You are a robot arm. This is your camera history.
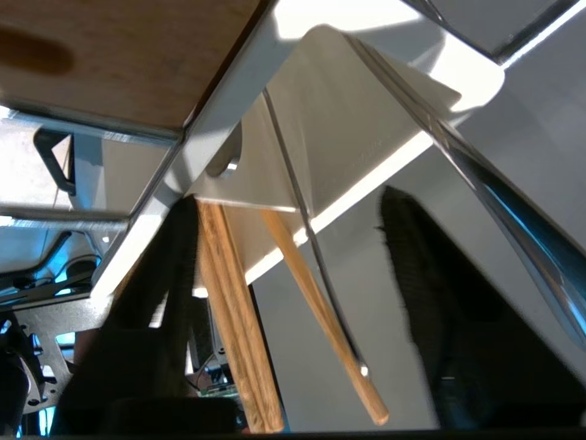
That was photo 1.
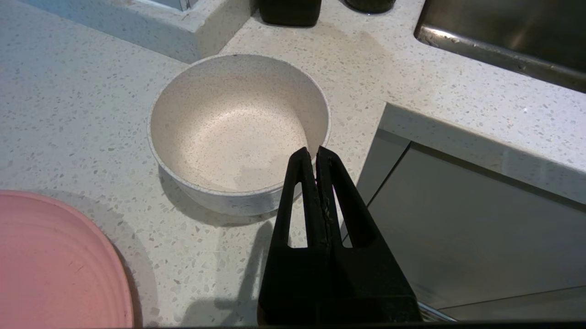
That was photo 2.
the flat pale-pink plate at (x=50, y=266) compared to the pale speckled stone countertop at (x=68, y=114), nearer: The flat pale-pink plate.
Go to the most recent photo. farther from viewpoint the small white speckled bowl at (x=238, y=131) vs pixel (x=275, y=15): Pixel (x=275, y=15).
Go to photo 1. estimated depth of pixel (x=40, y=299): 38 cm.
